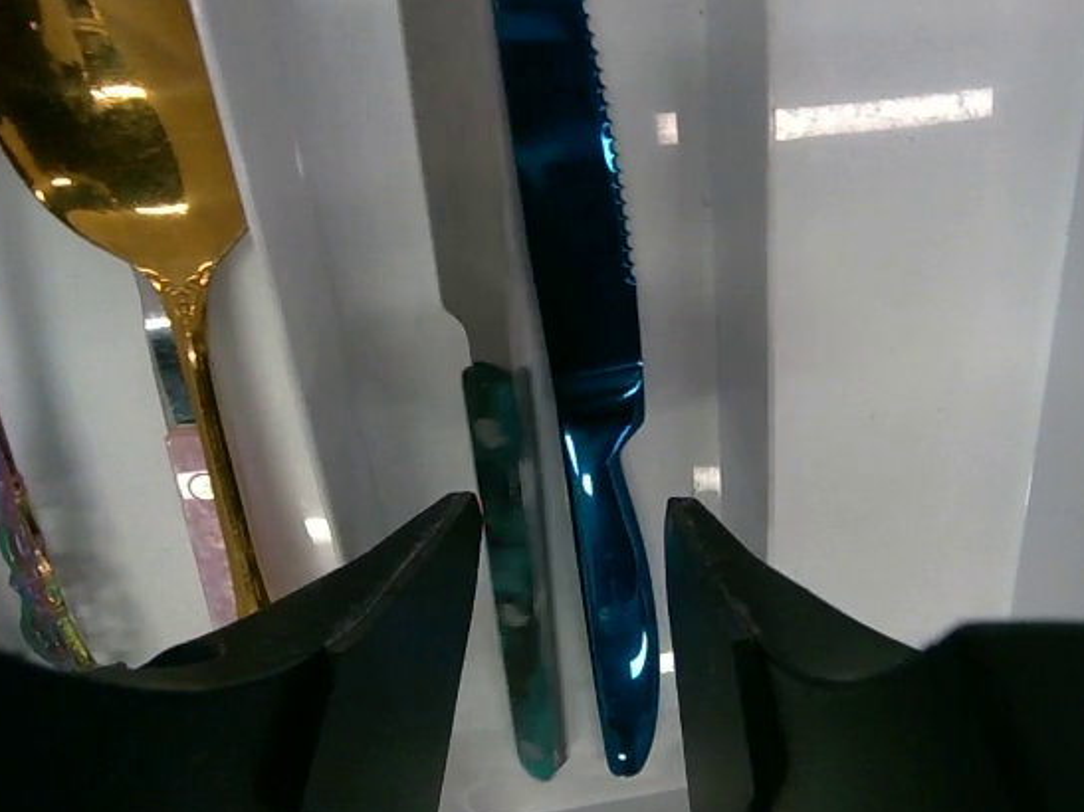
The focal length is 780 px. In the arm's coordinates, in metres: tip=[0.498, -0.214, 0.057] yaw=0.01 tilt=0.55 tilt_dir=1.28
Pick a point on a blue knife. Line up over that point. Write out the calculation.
Blue knife: at (557, 111)
Where the gripper would land: (555, 470)
Gap right in the picture ≈ 0.001 m
Gap up in the picture ≈ 0.072 m
Picture right, in the arm's axes = (cos(yaw), sin(yaw)) = (cos(0.01), sin(0.01)) = (1.000, 0.010)
Picture up, in the arm's axes = (-sin(yaw), cos(yaw)) = (-0.010, 1.000)
Move = gap right * picture right + gap up * picture up = 0.001 * (1.000, 0.010) + 0.072 * (-0.010, 1.000) = (0.000, 0.072) m
New position = tip + move = (0.498, -0.214) + (0.000, 0.072) = (0.498, -0.142) m
Distance to move = sqrt(0.000^2 + 0.072^2) = 0.072 m
Lined up already (within 0.02 m)? 0.072 >= 0.02, so no
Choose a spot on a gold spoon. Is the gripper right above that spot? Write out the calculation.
Gold spoon: at (92, 88)
Where the gripper would land: (555, 470)
Gap right in the picture ≈ -0.068 m
Gap up in the picture ≈ 0.075 m
Picture right, in the arm's axes = (cos(yaw), sin(yaw)) = (cos(0.01), sin(0.01)) = (1.000, 0.010)
Picture up, in the arm's axes = (-sin(yaw), cos(yaw)) = (-0.010, 1.000)
Move = gap right * picture right + gap up * picture up = -0.068 * (1.000, 0.010) + 0.075 * (-0.010, 1.000) = (-0.069, 0.074) m
New position = tip + move = (0.498, -0.214) + (-0.069, 0.074) = (0.429, -0.140) m
Distance to move = sqrt((-0.069)^2 + 0.074^2) = 0.101 m
Lined up (within 0.02 m)? 0.101 >= 0.02, so no
